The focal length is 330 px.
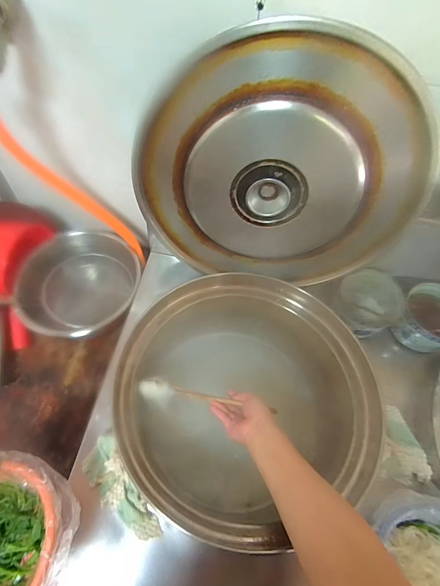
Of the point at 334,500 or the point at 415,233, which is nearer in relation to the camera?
the point at 334,500

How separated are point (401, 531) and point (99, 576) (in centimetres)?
90.6

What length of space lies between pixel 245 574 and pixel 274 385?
36.5 cm

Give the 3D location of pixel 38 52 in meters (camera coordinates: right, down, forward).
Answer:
(-0.313, -0.412, 0.537)

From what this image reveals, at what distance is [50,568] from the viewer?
36.1 centimetres

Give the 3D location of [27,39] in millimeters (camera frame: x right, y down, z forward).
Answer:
(-323, -422, 520)

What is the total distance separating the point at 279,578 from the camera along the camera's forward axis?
1.683 ft

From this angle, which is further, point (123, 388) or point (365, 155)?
point (123, 388)

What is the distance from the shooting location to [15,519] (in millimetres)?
425

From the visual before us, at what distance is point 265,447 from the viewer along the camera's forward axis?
0.518 metres

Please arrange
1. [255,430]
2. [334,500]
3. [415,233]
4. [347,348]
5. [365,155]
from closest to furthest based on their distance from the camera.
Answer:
[334,500]
[365,155]
[255,430]
[347,348]
[415,233]

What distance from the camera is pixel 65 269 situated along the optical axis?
0.767m

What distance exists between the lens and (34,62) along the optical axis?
1.803ft

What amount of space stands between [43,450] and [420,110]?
0.856 meters

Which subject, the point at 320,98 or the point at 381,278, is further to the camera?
the point at 381,278

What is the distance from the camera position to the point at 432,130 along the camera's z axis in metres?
0.446

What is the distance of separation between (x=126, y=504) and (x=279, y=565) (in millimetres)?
259

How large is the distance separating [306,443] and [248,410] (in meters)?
0.252

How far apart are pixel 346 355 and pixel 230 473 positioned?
0.360 m

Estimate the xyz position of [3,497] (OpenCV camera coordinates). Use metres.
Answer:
(-0.309, 0.293, 0.436)

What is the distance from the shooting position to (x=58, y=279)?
0.756 m

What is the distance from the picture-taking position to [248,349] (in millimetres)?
814

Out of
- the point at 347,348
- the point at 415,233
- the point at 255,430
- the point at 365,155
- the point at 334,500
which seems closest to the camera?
the point at 334,500
